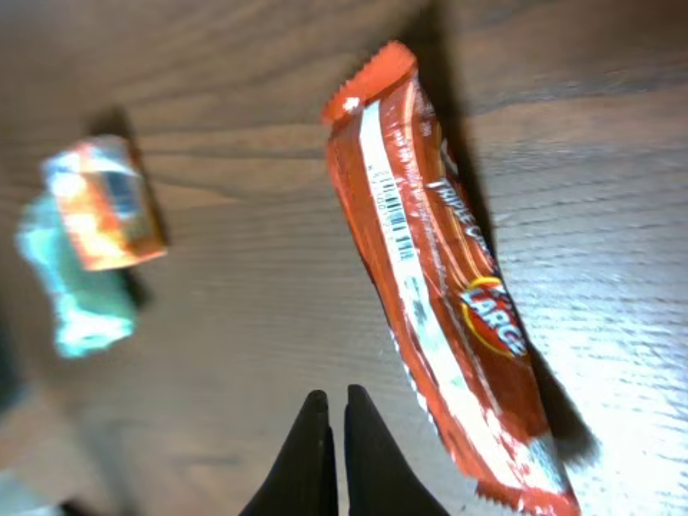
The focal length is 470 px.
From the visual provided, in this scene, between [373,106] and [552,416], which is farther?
[552,416]

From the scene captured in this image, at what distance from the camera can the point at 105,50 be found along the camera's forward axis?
0.25 meters

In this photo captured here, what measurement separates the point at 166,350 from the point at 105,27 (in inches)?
8.20

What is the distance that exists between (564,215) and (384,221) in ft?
0.19

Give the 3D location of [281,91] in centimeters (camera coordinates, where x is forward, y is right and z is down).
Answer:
(19.5, -2.6, -7.0)

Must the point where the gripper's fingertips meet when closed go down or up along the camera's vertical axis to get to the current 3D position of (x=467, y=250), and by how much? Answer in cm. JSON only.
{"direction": "up", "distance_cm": 3.7}

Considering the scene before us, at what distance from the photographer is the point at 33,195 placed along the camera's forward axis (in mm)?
364

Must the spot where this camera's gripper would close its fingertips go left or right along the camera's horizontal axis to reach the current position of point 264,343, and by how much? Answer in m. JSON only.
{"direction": "left", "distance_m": 0.041}

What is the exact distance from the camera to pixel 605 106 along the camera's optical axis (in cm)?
13.5

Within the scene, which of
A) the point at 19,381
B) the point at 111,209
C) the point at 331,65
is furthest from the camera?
the point at 19,381

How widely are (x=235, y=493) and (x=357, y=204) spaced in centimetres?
28.2

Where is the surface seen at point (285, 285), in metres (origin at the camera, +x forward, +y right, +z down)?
(0.235, -0.030, 0.014)

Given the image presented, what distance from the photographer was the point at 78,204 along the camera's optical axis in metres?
0.26

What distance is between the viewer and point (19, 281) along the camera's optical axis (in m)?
0.45

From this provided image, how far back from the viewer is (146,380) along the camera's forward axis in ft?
1.19

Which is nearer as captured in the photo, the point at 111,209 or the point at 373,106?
the point at 373,106

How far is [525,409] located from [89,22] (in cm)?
28.6

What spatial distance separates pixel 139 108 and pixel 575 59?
0.704 ft

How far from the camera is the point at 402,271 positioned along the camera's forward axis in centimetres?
16.0

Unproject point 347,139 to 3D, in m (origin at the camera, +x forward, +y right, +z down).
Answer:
(0.158, 0.001, -0.040)

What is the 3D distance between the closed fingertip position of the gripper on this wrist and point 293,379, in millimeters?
168

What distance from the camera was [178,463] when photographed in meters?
0.39

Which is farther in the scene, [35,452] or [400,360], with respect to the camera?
[35,452]

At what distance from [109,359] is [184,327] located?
5.34 inches

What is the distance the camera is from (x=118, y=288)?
316 millimetres

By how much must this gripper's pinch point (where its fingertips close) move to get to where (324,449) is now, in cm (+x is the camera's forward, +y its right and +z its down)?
(-2.6, 0.1, -0.6)

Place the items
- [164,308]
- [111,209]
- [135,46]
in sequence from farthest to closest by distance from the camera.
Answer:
[164,308] > [111,209] > [135,46]
